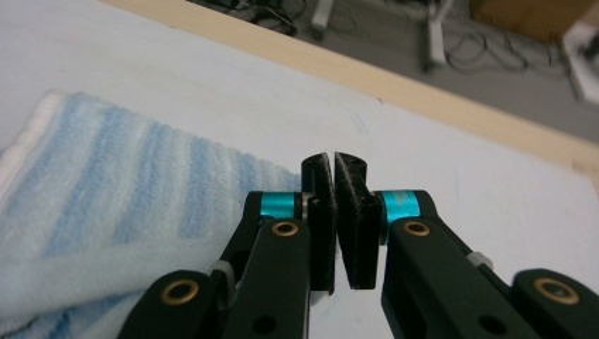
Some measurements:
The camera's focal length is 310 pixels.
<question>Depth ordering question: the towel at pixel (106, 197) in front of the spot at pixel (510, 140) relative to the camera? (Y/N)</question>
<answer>Y.</answer>
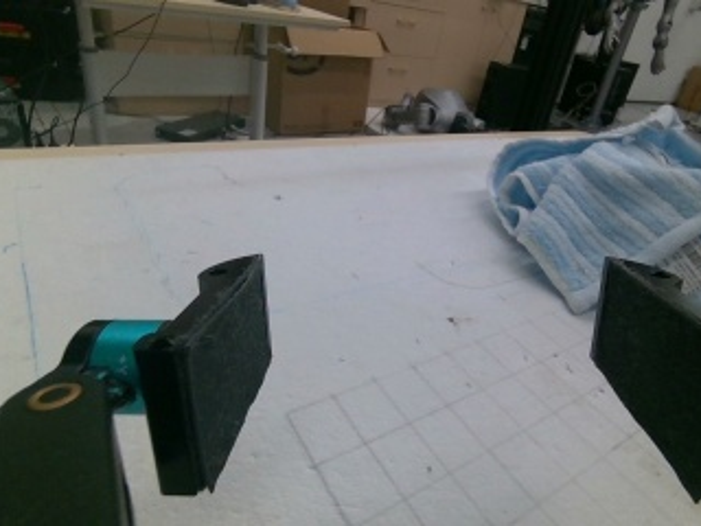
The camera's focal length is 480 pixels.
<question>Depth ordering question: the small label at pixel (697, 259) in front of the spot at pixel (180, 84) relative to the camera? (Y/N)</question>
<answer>Y.</answer>
